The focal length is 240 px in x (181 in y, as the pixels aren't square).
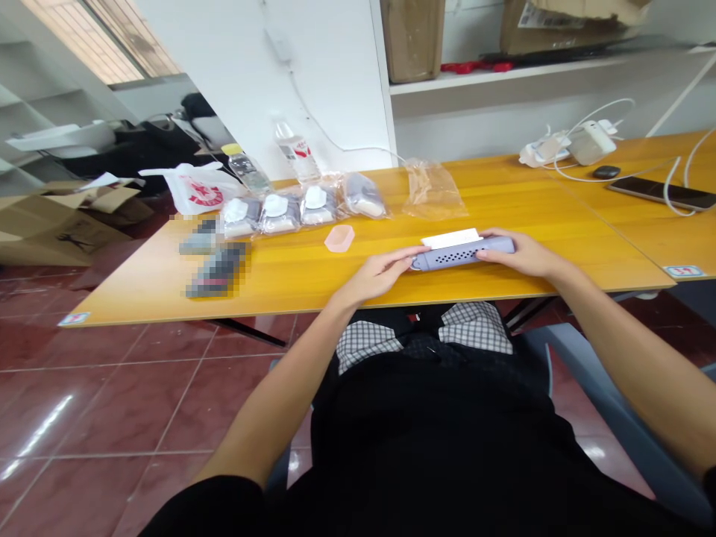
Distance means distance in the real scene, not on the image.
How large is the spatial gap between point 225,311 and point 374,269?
0.952 feet

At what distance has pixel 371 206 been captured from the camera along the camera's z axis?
1.647 feet

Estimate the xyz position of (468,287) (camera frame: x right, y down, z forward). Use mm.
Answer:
(177, 39, 360)

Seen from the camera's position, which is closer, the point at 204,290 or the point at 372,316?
the point at 204,290

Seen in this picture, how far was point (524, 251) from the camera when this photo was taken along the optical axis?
0.318 m

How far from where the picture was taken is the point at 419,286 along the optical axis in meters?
0.379

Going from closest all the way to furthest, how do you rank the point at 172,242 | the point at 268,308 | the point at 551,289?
the point at 551,289
the point at 268,308
the point at 172,242

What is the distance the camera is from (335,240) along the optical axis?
1.561 ft

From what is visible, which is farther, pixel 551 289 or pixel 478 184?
pixel 478 184

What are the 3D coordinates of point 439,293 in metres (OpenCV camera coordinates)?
(0.133, 0.053, 0.371)

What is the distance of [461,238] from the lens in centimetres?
35.3

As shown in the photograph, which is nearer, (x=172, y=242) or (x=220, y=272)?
(x=220, y=272)

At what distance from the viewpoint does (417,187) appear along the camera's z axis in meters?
0.575

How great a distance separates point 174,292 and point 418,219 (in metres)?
0.512

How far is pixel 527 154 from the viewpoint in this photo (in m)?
0.553

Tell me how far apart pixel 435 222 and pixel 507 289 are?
0.781 feet

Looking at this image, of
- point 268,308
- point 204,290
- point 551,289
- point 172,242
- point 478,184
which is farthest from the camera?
point 172,242

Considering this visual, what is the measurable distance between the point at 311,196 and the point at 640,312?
1.598 m

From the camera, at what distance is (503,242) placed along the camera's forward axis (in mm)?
317

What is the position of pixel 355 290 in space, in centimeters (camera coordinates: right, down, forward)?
(-0.1, 4.1, 33.9)

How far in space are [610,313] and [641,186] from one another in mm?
604

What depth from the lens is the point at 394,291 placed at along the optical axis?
15.38 inches

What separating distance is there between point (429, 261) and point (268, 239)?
1.251 feet
